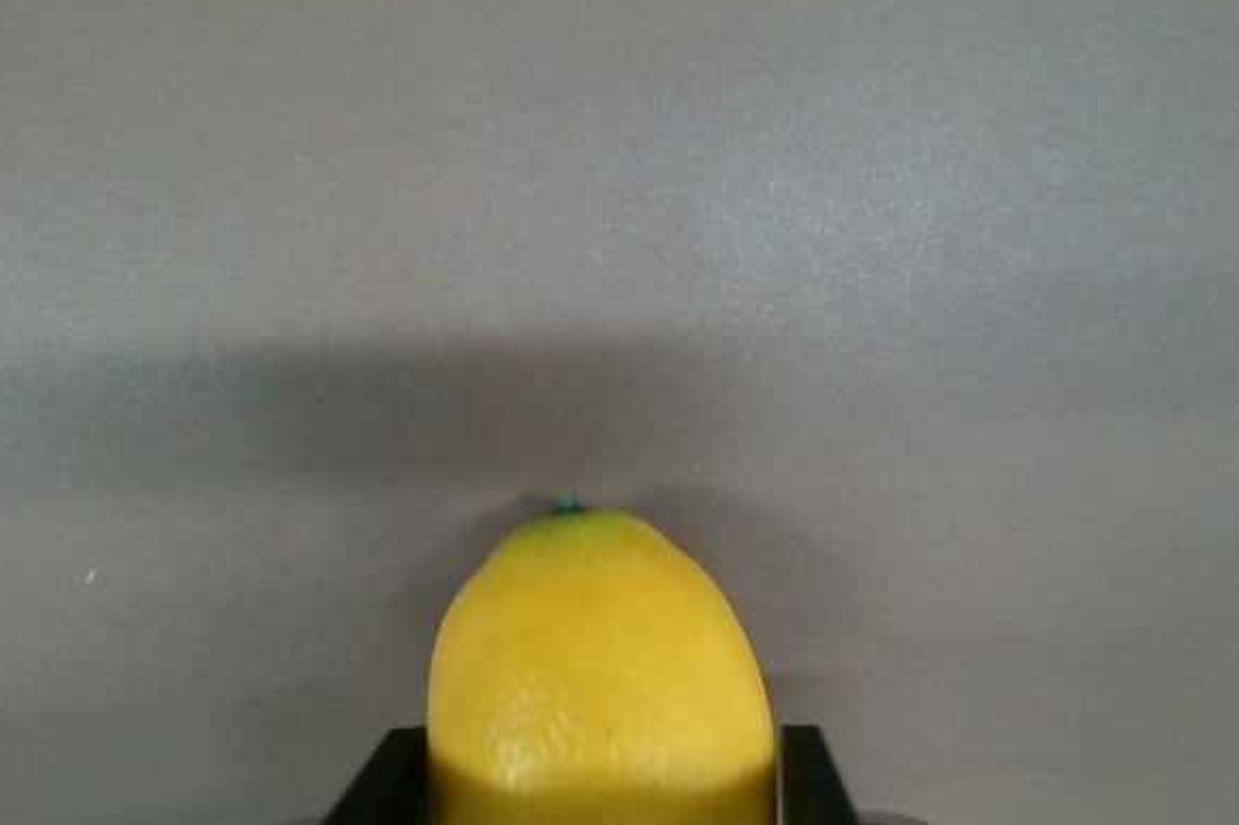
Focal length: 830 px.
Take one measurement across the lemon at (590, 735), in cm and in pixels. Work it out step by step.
Actual size ~ 5.6 cm
Opposite edges: (430, 735), (772, 735)
Size in the image = 772 - 430 = 342 px
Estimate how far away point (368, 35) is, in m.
0.152
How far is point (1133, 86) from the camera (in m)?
0.157
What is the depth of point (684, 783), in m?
0.121
